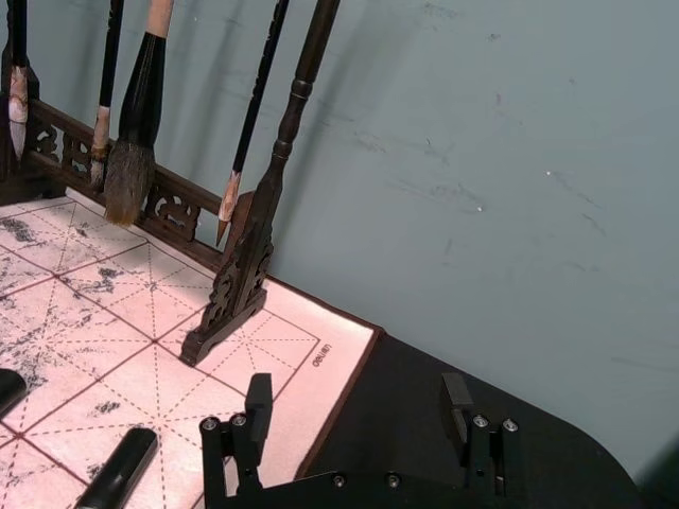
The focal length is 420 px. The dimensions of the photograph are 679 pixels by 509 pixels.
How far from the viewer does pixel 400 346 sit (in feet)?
1.35

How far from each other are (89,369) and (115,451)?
0.237ft

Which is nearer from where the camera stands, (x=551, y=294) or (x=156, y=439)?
(x=156, y=439)

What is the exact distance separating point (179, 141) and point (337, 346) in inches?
10.34

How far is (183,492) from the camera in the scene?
0.23 metres

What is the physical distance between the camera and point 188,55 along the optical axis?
1.303ft

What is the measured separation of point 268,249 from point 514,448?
0.815 feet

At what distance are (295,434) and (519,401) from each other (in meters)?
0.23

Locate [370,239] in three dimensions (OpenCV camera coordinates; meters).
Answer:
(0.033, -0.015, 0.409)

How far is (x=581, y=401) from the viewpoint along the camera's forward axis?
0.40 metres

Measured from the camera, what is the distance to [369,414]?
1.054 feet

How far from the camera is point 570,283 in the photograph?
0.37 meters

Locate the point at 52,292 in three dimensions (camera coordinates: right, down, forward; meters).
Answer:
(-0.216, 0.029, 0.315)

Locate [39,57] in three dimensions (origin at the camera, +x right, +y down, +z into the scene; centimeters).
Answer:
(-31.8, -21.1, 44.4)

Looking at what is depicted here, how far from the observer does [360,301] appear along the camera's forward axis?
0.43 meters

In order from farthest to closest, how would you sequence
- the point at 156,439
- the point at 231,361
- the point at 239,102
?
the point at 239,102 → the point at 231,361 → the point at 156,439

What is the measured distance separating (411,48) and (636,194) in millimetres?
218

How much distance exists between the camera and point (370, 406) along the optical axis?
328 millimetres

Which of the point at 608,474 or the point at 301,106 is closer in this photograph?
the point at 301,106

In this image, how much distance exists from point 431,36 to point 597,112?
144 millimetres

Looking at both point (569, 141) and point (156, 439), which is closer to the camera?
point (156, 439)

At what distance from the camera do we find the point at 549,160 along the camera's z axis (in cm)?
34.4

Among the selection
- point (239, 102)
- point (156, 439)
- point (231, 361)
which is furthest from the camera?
point (239, 102)
